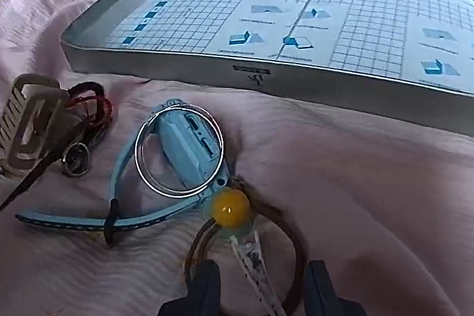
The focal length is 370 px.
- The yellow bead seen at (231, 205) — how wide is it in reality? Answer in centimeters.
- 1.8 centimeters
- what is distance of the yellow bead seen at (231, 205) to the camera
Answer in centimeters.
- 16.4 centimeters
